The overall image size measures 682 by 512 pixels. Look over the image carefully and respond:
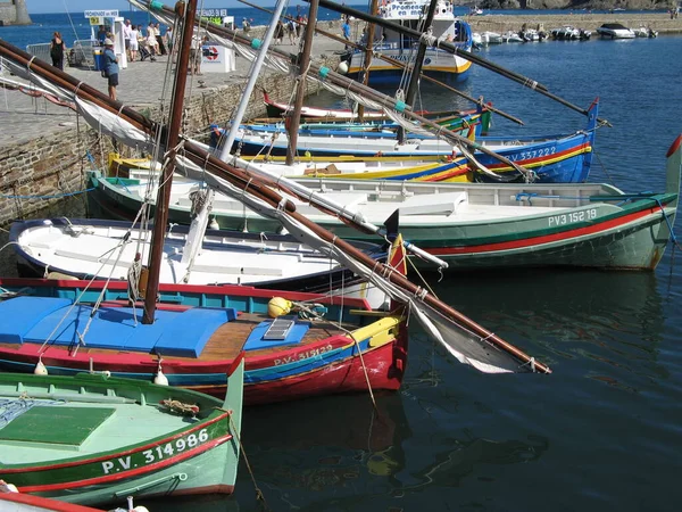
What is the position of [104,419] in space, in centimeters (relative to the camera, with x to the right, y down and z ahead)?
(-319, 220, 1001)

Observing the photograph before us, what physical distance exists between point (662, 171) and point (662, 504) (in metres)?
20.4

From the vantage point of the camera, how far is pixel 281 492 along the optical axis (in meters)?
10.5

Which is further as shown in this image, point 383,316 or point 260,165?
point 260,165

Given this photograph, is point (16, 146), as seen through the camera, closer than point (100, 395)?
No

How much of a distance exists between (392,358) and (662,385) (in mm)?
4994

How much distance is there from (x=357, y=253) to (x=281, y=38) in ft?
142

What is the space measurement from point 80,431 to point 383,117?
75.4 feet

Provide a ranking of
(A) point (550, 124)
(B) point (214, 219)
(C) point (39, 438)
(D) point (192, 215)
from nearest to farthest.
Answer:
(C) point (39, 438) < (D) point (192, 215) < (B) point (214, 219) < (A) point (550, 124)

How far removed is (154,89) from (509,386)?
23.4 meters

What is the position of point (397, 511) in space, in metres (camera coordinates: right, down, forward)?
(0.77, 3.47, 10.12)

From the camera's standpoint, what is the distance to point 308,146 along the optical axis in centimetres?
2542

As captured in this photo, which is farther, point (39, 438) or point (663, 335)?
point (663, 335)

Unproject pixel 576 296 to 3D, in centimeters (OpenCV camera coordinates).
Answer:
(544, 93, 1716)

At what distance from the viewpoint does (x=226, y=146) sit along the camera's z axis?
1359 cm

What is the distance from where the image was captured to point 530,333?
608 inches

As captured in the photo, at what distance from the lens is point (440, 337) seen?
11.7 meters

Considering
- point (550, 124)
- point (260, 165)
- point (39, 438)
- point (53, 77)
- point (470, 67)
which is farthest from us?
point (470, 67)

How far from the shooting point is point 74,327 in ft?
39.8

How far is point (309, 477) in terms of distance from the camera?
10805mm

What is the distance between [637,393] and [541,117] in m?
29.7

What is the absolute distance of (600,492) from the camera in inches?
407

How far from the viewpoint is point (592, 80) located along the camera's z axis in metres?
54.6
